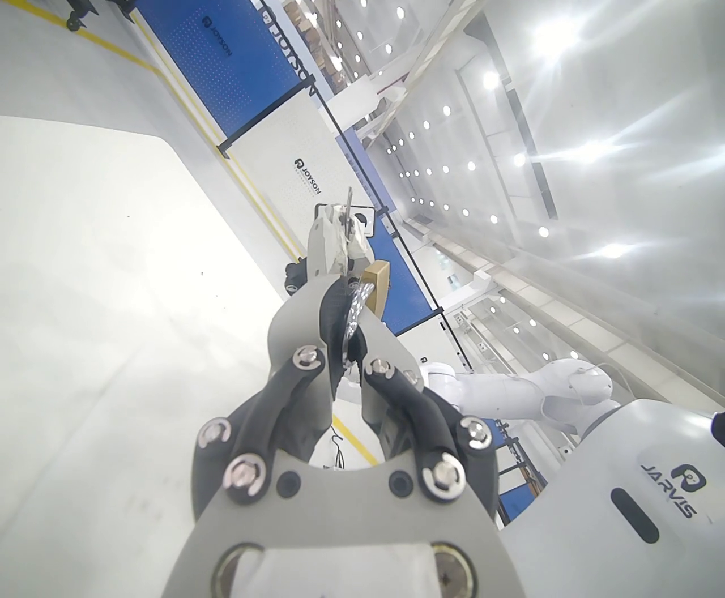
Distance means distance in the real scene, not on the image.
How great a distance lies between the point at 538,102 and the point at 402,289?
11.582 feet

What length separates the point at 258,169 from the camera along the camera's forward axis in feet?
9.276

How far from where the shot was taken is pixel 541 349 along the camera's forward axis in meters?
5.987

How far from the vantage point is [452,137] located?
19.991 feet

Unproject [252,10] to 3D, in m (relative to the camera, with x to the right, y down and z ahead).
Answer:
(-0.892, -2.582, 2.228)

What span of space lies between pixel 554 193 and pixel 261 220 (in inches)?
191.31

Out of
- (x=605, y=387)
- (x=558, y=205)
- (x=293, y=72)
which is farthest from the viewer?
(x=558, y=205)

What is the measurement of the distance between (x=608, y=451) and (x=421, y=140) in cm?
830.2

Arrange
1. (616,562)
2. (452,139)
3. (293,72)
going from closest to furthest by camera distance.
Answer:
1. (616,562)
2. (293,72)
3. (452,139)

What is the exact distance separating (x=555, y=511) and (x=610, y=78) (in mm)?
4471

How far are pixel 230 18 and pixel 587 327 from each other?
7.181m

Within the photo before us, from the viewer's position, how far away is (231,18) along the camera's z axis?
2248 millimetres

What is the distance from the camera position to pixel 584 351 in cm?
510.8

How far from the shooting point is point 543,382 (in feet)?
1.889

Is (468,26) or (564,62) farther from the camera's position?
(468,26)

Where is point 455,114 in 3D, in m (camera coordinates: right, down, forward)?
(2.169, -3.869, 5.524)

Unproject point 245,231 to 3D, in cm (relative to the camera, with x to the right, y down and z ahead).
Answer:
(-95.8, -60.4, 241.6)

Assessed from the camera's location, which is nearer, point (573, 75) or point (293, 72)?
point (293, 72)

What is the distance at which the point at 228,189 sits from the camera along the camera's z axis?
2.545m

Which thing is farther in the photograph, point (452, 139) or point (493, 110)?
point (452, 139)

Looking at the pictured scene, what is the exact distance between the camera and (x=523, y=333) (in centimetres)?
632.2

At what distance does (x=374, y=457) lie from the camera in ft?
7.190

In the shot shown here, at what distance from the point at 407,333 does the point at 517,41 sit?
4291 millimetres
